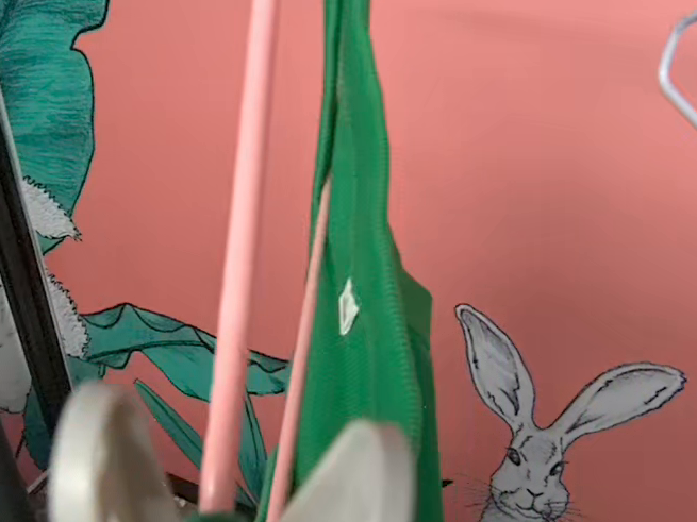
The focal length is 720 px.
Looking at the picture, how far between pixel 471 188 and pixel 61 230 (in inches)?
16.39

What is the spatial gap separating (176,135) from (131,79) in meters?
0.06

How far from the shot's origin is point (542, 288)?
21.04 inches

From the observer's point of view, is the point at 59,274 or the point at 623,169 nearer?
the point at 623,169

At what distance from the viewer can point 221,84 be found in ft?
1.86

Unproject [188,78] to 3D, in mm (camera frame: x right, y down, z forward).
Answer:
(-128, -130, 576)

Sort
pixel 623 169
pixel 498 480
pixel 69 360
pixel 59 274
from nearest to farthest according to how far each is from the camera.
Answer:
pixel 623 169 < pixel 498 480 < pixel 59 274 < pixel 69 360

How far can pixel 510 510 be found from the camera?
24.71 inches

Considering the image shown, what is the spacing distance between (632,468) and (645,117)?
0.26 meters

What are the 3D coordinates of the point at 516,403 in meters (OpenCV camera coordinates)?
(0.134, 0.111, 0.581)

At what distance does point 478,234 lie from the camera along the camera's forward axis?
536 millimetres

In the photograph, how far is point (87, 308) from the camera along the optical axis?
2.432 feet

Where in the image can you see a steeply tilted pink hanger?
(252,146)

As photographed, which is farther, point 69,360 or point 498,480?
point 69,360

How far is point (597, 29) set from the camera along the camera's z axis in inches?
17.92

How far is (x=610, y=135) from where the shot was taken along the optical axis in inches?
18.73

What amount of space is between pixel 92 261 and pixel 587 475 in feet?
1.63

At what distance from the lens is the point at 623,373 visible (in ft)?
1.76
